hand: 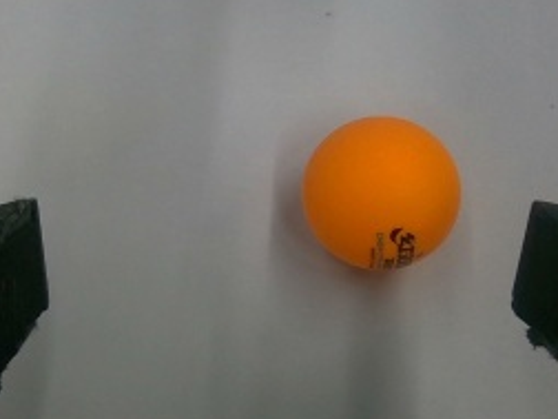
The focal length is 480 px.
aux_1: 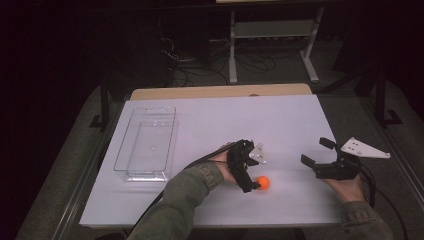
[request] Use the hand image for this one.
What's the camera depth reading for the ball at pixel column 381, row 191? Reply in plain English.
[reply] The ball at pixel column 381, row 191 sits 114 mm from the camera.
